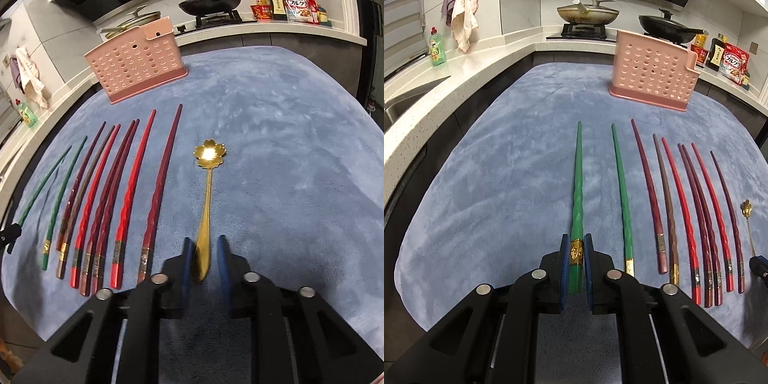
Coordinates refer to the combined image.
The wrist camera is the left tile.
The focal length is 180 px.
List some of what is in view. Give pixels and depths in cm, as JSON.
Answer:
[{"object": "gold spoon", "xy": [207, 189], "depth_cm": 14.7}]

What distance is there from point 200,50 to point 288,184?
70.7 cm

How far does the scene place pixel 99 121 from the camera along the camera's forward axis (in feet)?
1.04

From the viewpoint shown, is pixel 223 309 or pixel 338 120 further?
pixel 338 120

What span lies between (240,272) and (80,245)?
152 mm

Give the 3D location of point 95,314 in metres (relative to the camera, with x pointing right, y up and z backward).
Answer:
(-0.039, -0.048, -0.053)

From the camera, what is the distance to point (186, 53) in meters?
0.57

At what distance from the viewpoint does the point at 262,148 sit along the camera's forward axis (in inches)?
6.08

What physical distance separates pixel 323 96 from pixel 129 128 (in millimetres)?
277

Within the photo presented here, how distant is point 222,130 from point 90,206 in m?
0.16

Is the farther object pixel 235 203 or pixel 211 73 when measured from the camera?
pixel 211 73

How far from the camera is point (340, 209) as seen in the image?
103 mm

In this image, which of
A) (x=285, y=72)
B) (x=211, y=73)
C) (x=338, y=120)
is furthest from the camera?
(x=211, y=73)

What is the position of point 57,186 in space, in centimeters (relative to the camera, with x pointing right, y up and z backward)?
(-21.7, 1.2, -23.7)

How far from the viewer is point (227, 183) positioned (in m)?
0.14

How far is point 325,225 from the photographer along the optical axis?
0.10 m

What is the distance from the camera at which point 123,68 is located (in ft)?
0.95

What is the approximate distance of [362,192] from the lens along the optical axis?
0.10 meters
